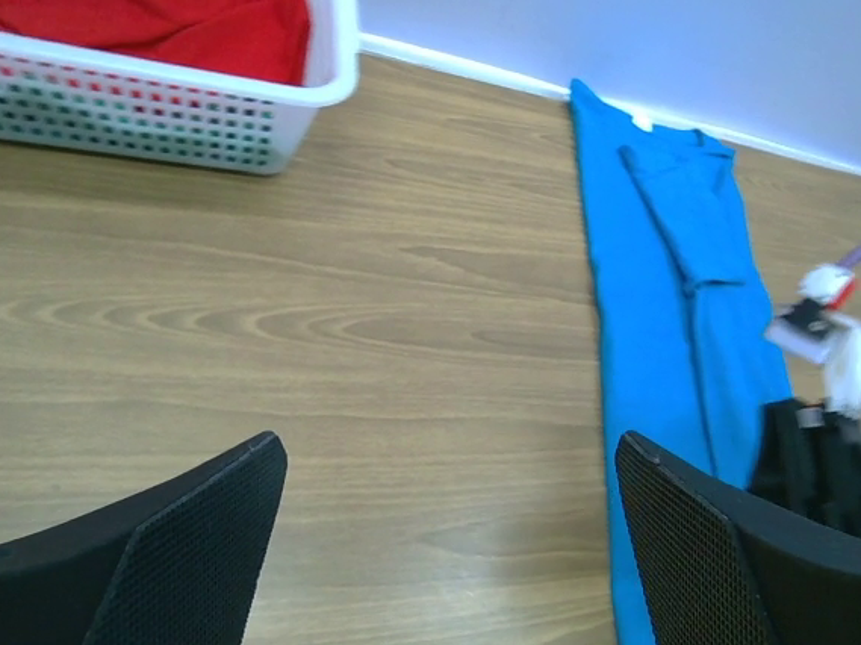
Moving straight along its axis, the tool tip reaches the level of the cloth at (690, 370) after 9.3 inches.
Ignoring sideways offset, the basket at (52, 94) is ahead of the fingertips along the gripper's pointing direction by 10.2 inches.
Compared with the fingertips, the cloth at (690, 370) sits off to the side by 7.5 inches right.
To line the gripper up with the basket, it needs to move 9.3 inches left.
